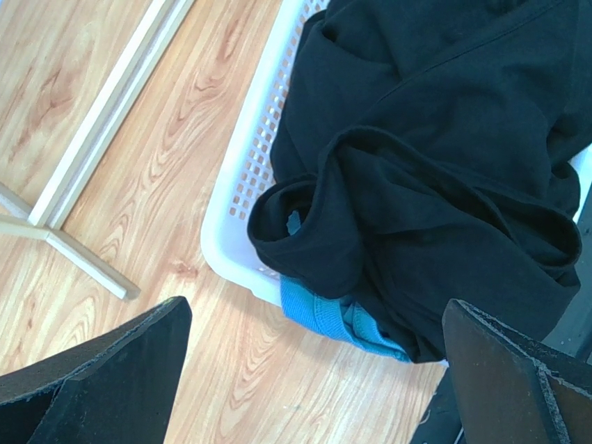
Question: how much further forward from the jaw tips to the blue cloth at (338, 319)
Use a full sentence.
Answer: Along the gripper's pointing direction, the blue cloth lies ahead of the fingertips by 3.4 in.

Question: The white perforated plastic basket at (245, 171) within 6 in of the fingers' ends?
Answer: No

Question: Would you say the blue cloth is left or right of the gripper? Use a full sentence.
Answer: In this image, the blue cloth sits on the gripper's right.

